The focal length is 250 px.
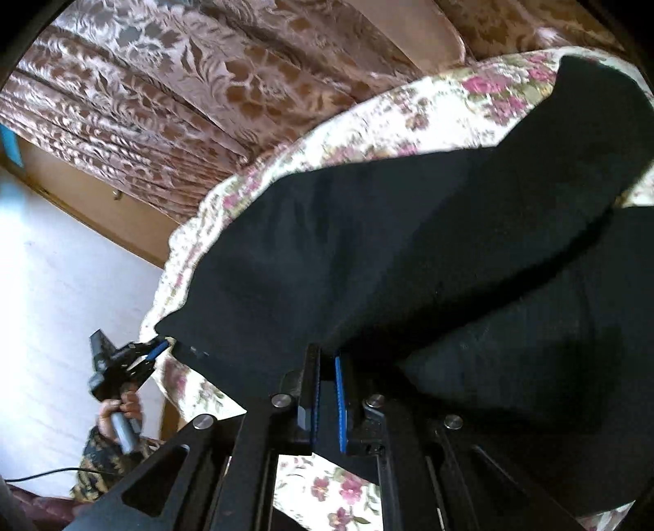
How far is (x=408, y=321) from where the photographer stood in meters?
0.124

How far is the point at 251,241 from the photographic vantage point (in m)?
0.262

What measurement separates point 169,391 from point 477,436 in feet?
1.684

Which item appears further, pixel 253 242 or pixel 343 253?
pixel 253 242

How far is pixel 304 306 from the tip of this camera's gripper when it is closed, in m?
0.061

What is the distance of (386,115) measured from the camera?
291 mm

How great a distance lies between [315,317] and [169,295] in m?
0.672

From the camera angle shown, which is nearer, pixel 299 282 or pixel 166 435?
pixel 299 282

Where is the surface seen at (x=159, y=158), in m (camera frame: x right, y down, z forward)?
(-0.478, -0.363, 0.542)

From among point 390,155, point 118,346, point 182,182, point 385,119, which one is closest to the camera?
point 390,155

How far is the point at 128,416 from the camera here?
0.260 m

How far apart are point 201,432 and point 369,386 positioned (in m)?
0.063

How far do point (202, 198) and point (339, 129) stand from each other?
1.977 ft

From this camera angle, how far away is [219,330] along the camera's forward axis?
250mm

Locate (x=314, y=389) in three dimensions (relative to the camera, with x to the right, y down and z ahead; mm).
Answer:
(-4, 40, 90)

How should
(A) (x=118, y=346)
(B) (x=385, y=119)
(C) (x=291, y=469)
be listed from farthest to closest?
(A) (x=118, y=346) > (B) (x=385, y=119) > (C) (x=291, y=469)

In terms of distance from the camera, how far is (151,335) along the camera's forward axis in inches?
25.82

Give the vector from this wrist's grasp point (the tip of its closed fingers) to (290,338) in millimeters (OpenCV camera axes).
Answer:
(-27, 3, 54)

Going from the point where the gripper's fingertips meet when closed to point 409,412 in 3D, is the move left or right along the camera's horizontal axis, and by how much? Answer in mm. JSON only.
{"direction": "right", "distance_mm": 26}

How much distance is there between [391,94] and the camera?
308 millimetres

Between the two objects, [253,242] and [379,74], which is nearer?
[253,242]

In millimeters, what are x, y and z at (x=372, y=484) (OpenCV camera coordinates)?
(28, 121, 115)

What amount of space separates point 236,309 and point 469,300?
208 mm

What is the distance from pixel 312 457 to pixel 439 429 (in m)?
0.127

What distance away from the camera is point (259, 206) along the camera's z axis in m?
0.270

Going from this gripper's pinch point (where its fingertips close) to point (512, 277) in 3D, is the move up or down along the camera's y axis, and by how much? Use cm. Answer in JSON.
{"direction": "up", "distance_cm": 4.0}

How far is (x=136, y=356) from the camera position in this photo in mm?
318
